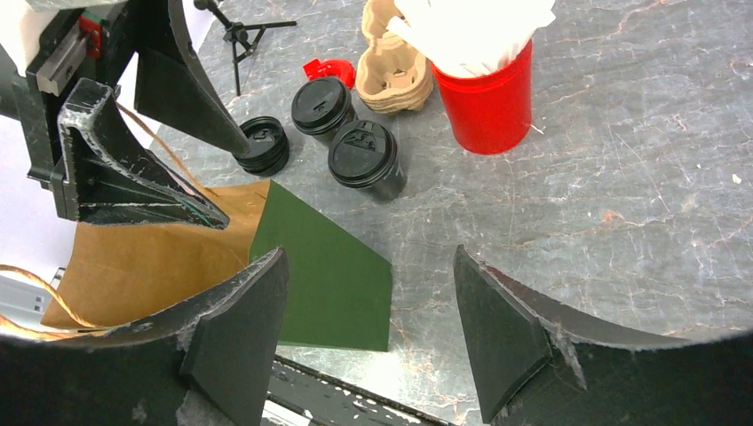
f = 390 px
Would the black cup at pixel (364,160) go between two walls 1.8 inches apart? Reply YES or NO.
NO.
